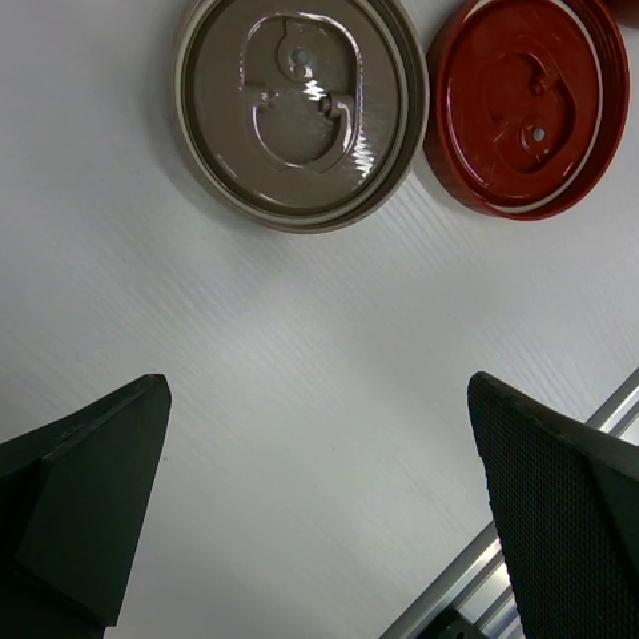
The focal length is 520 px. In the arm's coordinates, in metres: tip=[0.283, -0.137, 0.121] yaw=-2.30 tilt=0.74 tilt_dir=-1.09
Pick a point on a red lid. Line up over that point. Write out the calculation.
Red lid: pixel (530, 73)
Spot straight below the gripper: (247, 320)
Gap right in the image ≈ 0.149 m
Gap up in the image ≈ 0.120 m
Image right, in the arm's axes = (cos(yaw), sin(yaw)) = (cos(-2.30), sin(-2.30)) = (-0.666, -0.746)
Image up, in the arm's axes = (-sin(yaw), cos(yaw)) = (0.746, -0.666)
Move = gap right * image right + gap up * image up = 0.149 * (-0.666, -0.746) + 0.120 * (0.746, -0.666) = (-0.010, -0.191) m
New position = tip + move = (0.283, -0.137) + (-0.010, -0.191) = (0.273, -0.328) m
Length of the move = sqrt((-0.010)^2 + (-0.191)^2) = 0.191 m
Lined up to begin with (within 0.02 m)? 0.191 >= 0.02, so no
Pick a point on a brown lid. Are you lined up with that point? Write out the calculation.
Brown lid: pixel (301, 93)
Spot straight below the gripper: (247, 320)
Gap right in the image ≈ 0.026 m
Gap up in the image ≈ 0.103 m
Image right, in the arm's axes = (cos(yaw), sin(yaw)) = (cos(-2.30), sin(-2.30)) = (-0.666, -0.746)
Image up, in the arm's axes = (-sin(yaw), cos(yaw)) = (0.746, -0.666)
Move = gap right * image right + gap up * image up = 0.026 * (-0.666, -0.746) + 0.103 * (0.746, -0.666) = (0.060, -0.088) m
New position = tip + move = (0.283, -0.137) + (0.060, -0.088) = (0.343, -0.225) m
Length of the move = sqrt(0.060^2 + (-0.088)^2) = 0.107 m
Lined up (within 0.02 m)? 0.107 >= 0.02, so no
